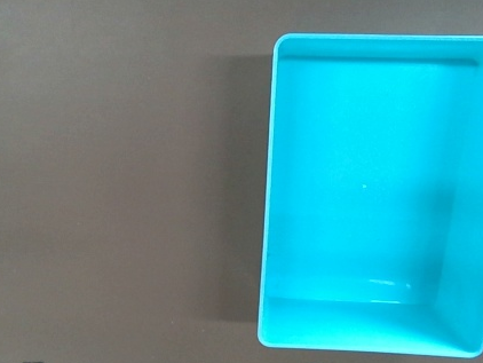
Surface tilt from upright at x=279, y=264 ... 89 deg
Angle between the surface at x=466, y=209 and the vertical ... 3 deg
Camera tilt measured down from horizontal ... 79 deg
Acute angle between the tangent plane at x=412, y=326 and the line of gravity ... 1 deg
